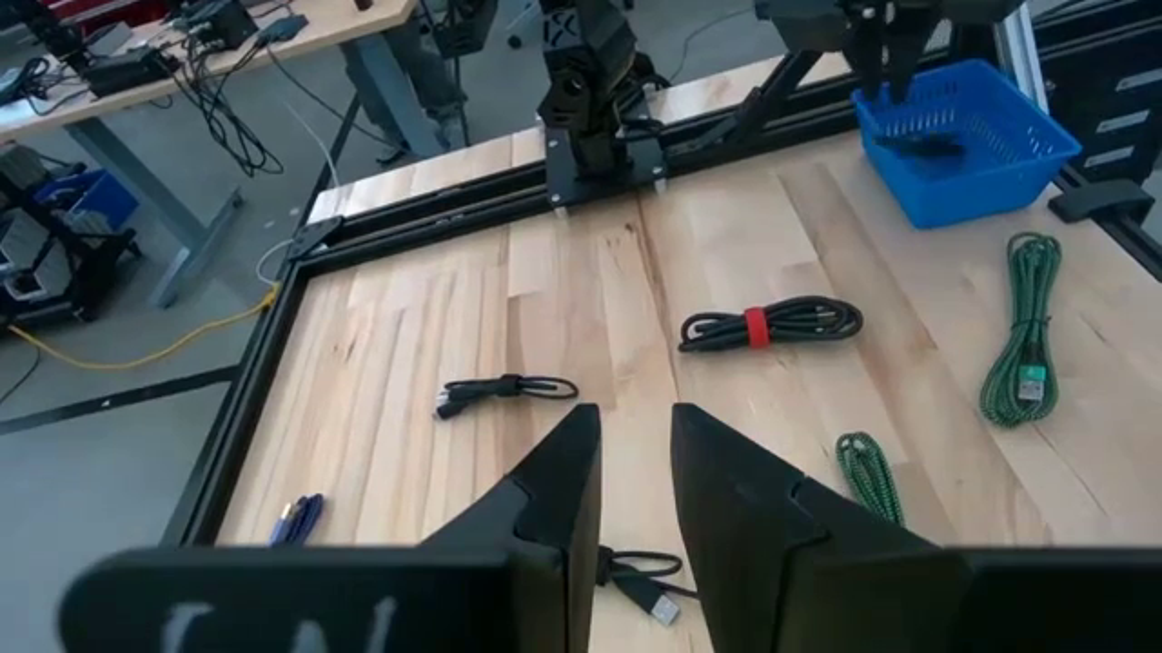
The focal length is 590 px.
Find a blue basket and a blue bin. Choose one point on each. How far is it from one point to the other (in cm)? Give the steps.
Blue basket: pixel (966, 102), depth ≈ 52.7 cm
Blue bin: pixel (106, 198), depth ≈ 274.1 cm
Offset across the image ≈ 264.1 cm
Depth offset = 274.1 − 52.7 = 221.4 cm
Distance = √(offset across the image² + depth offset²) = √(264.1² + 221.4²) = 344.6 cm
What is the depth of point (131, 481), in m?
1.789
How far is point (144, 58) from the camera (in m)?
1.627
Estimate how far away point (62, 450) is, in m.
1.974
